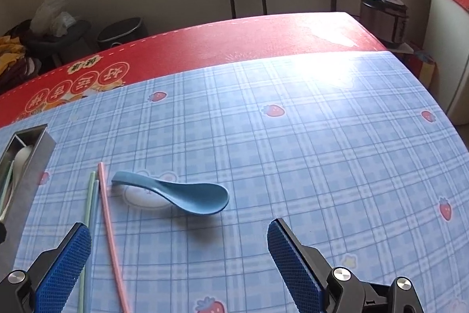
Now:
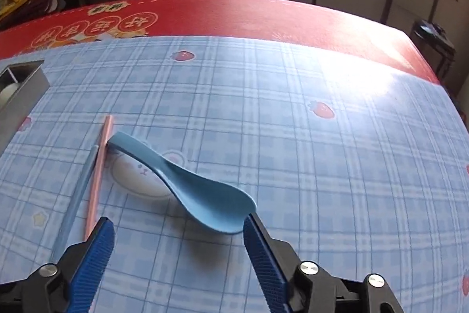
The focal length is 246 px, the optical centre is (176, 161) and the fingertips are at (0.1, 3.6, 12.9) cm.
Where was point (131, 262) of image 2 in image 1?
[155, 255]
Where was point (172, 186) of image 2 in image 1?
[168, 196]
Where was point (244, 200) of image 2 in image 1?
[220, 191]
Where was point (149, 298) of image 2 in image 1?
[173, 277]
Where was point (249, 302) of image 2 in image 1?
[245, 262]
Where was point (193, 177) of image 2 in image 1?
[182, 186]
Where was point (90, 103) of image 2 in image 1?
[95, 151]
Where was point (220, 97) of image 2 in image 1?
[193, 123]
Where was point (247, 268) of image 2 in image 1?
[238, 240]
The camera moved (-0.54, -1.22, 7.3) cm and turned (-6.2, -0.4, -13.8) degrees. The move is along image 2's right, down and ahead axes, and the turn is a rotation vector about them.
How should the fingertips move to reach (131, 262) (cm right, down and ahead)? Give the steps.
In image 1: (155, 255)
Lens distortion: small
Without the rotation = (155, 255) rotated by (6.2, 0.4, 13.8) degrees = (139, 219)
Shift in y = 219 - 262 = -43 px
Pixels from centre = 219 - 161 = 58 px
Depth = (focal length * move down - pixels from centre * move ahead) / shift = (246 * (-1.22) - 58 * 7.3) / (-43) = (-300.12 - 423.4) / (-43) = -723.52 / (-43) = 16.8 cm
Right of the camera: about -3.3 cm
Down from the camera: about 7.4 cm
From the fingertips = (right, down, depth) - fingertips = (-3.3, 7.4, 16.8) - (0.1, 3.6, 12.9) = (-3.4, 3.8, 3.9) cm
If I closed now, would that point be between the fingertips? no
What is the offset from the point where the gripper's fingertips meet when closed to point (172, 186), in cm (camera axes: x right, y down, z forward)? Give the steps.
In image 1: (168, 196)
Lens distortion: small
Without the rotation = (168, 196) rotated by (6.2, 0.4, 13.8) degrees = (165, 167)
Shift in y = 167 - 186 = -19 px
Pixels from centre = 167 - 161 = 6 px
Depth = (focal length * move down - pixels from centre * move ahead) / shift = (246 * (-1.22) - 6 * 7.3) / (-19) = (-300.12 - 43.8) / (-19) = -343.92 / (-19) = 18.1 cm
Right of the camera = (x - centre x) * depth / focal length = (172 - 176) * 18.1 / 246 = -0.3 cm
Down from the camera = (y - centre y) * depth / focal length = (186 - 161) * 18.1 / 246 = 1.8 cm
From the fingertips = (right, down, depth) - fingertips = (-0.3, 1.8, 18.1) - (0.1, 3.6, 12.9) = (-0.4, -1.8, 5.2) cm
If I closed now, would that point be between the fingertips? no
